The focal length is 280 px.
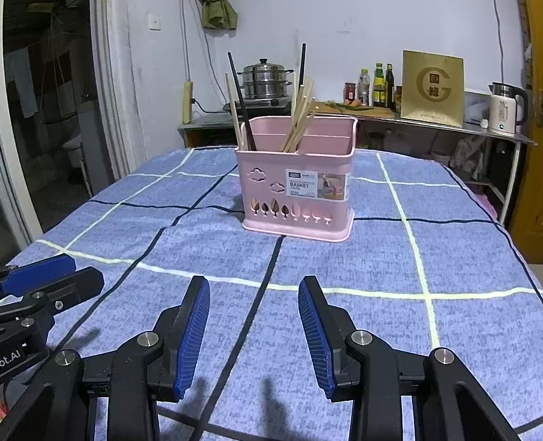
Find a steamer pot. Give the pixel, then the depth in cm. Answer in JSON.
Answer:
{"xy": [266, 81], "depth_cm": 133.4}

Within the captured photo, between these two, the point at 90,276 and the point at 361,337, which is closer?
the point at 361,337

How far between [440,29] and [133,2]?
163.2 centimetres

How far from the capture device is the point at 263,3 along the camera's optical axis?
1385mm

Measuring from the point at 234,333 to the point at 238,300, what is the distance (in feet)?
0.133

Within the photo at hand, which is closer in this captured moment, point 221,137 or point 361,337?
point 361,337

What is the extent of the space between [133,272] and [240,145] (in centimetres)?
21.1

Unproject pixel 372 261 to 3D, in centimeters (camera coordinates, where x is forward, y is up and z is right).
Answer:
(30.3, -4.6, 11.4)

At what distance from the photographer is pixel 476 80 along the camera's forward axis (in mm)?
1185

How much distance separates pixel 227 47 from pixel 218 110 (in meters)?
0.451

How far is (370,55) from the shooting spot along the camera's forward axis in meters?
1.363

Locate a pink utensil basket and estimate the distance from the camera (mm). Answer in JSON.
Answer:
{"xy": [300, 192], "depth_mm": 339}

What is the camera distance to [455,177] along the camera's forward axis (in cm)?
52.8

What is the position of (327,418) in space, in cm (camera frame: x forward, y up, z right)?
(15.7, -13.5, 4.1)

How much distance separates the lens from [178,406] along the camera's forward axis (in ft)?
0.548

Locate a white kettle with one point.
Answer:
(505, 109)

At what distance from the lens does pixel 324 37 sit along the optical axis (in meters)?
1.399

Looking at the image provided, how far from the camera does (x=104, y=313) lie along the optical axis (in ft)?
0.806

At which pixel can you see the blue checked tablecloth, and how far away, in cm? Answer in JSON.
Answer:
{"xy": [462, 342], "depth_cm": 19.1}

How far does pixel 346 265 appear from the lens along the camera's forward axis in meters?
0.302

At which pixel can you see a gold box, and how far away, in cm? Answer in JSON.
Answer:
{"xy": [432, 88], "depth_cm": 97.6}

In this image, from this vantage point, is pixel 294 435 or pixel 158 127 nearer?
pixel 294 435
